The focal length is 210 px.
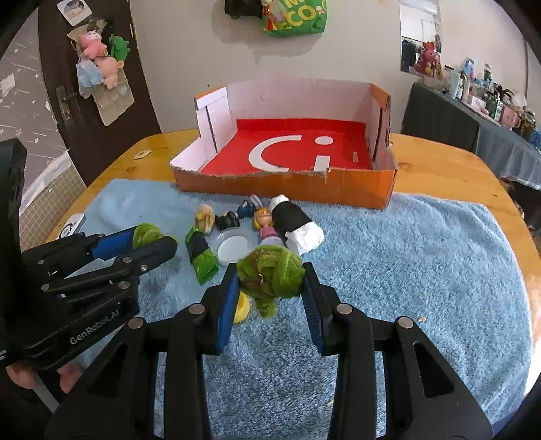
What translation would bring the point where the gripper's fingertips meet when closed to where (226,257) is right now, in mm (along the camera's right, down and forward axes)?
(-42, 2, 68)

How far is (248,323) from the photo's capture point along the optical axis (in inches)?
5.90

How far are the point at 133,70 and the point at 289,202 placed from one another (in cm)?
154.6

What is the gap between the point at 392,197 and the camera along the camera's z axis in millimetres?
219

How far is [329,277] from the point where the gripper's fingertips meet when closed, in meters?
0.066

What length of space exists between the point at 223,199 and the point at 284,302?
0.157 m

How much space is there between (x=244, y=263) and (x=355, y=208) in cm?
15.7

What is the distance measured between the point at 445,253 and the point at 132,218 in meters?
0.405

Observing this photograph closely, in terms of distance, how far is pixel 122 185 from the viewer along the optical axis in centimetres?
35.0

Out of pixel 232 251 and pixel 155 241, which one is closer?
pixel 155 241

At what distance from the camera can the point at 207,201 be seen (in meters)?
0.266

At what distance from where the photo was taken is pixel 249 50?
0.953 meters

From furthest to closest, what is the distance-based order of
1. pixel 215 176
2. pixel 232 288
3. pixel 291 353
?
1. pixel 215 176
2. pixel 291 353
3. pixel 232 288

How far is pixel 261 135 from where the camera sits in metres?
0.390

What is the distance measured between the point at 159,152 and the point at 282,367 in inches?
20.35

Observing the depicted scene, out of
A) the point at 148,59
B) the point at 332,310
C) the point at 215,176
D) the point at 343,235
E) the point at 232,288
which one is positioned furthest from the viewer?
the point at 148,59

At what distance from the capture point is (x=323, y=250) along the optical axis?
0.621 ft

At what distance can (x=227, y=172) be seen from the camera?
0.301m

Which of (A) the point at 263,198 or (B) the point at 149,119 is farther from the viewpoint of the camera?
(B) the point at 149,119

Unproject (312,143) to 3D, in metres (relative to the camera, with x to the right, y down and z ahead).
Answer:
(0.075, -0.127, 0.339)

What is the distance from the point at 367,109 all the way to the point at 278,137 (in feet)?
0.576

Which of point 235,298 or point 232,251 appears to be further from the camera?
point 232,251

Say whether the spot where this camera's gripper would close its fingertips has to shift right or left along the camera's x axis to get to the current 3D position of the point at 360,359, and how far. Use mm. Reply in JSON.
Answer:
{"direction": "right", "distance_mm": 27}

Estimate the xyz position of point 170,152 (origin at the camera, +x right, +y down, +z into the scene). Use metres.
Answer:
(-0.232, -0.153, 0.435)

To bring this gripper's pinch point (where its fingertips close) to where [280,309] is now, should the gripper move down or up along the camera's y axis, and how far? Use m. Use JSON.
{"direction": "down", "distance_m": 0.036}

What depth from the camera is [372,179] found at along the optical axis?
18.4 cm

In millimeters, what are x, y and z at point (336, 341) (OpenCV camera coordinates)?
(24, 44, 62)
